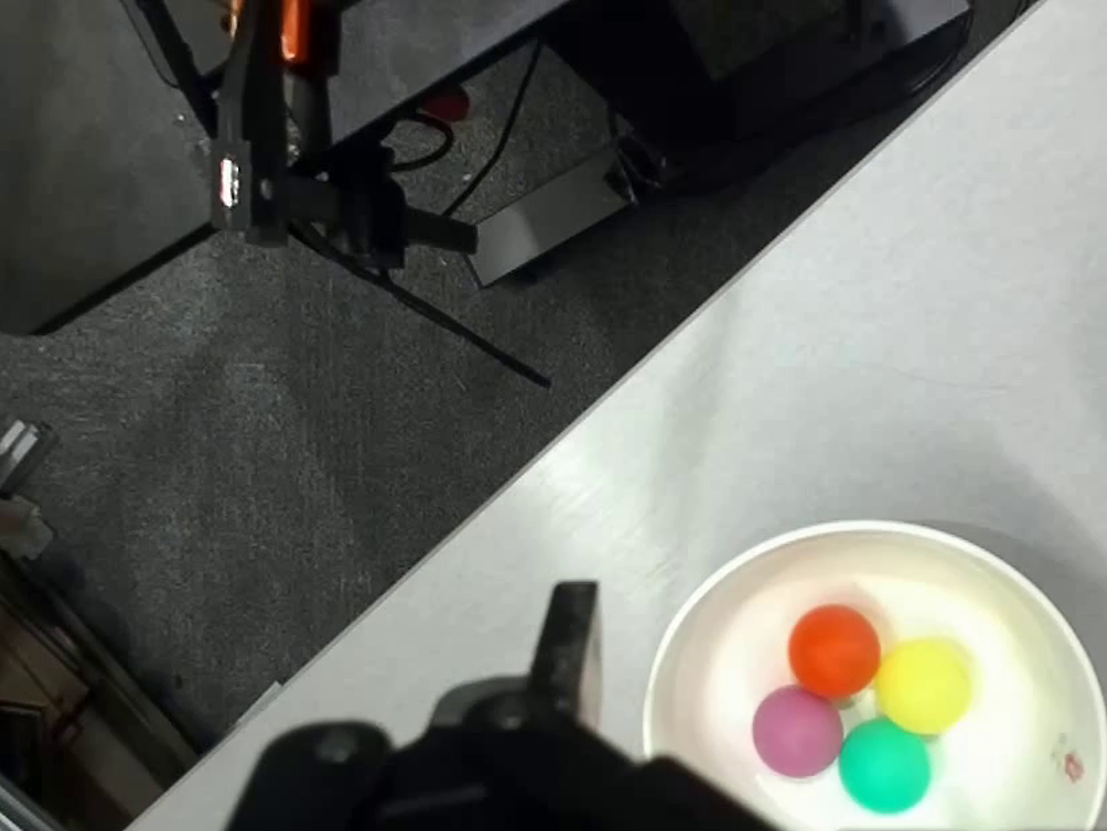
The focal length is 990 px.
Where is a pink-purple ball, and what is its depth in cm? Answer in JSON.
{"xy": [795, 732], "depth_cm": 41.8}
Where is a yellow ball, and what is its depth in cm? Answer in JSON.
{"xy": [920, 678], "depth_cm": 40.7}
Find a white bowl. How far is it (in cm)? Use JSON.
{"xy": [1022, 756], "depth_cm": 40.3}
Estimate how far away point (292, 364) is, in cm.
131.5
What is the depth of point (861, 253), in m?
0.426
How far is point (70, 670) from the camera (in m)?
1.369
